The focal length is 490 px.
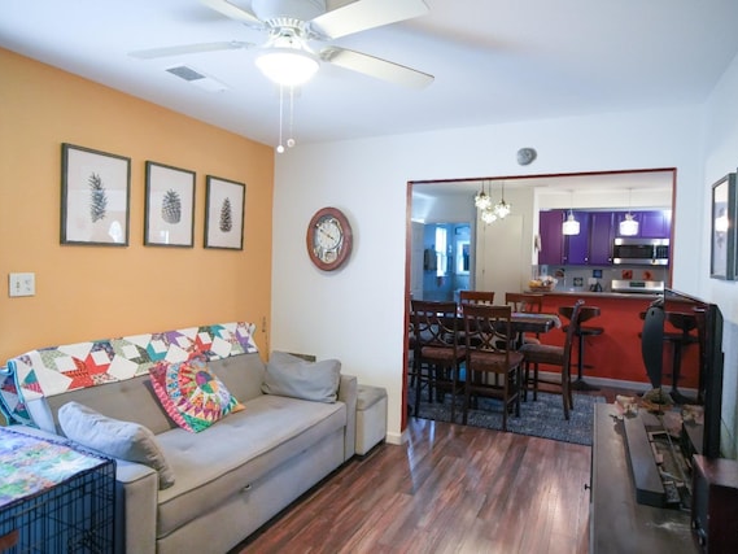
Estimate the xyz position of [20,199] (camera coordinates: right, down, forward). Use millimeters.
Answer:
(-1760, -393, 2464)

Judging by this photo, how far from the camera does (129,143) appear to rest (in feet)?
9.84

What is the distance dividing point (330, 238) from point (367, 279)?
0.48m

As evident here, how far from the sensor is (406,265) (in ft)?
12.4

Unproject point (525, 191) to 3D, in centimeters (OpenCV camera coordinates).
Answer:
(216, -118, 667)

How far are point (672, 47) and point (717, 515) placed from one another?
6.34ft

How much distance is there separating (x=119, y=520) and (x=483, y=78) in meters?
2.60

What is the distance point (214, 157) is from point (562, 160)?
98.4 inches

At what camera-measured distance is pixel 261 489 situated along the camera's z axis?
8.21ft

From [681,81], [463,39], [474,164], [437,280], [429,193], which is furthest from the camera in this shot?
[437,280]

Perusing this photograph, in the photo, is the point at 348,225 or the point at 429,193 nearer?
the point at 348,225

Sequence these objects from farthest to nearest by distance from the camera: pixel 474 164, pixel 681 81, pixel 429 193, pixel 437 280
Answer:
pixel 437 280, pixel 429 193, pixel 474 164, pixel 681 81

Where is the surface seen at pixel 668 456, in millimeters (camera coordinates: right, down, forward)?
(1181, 705, 1905)

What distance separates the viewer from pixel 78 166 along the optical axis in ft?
8.87

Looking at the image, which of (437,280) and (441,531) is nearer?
(441,531)

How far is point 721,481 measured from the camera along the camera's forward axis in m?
1.25

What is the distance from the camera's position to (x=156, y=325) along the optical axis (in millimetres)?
3244

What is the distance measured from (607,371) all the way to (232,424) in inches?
180

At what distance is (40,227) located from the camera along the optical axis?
8.38ft

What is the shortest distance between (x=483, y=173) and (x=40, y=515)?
3.10m

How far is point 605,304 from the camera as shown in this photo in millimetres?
5657

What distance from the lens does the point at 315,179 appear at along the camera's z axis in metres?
4.11

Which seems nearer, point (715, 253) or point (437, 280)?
point (715, 253)
